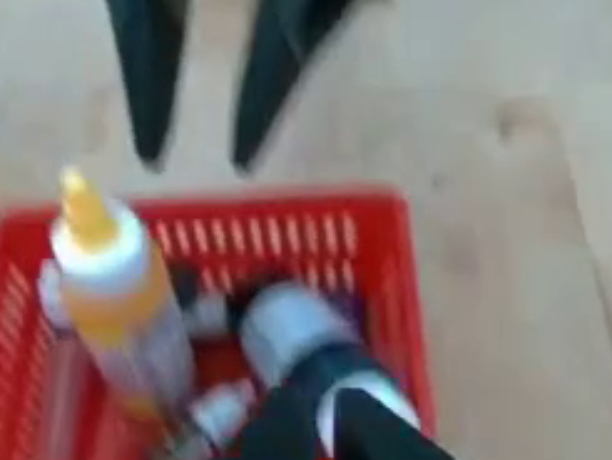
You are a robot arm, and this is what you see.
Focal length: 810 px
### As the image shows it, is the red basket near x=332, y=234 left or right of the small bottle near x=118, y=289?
right

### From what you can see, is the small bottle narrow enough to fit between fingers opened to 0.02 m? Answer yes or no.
No

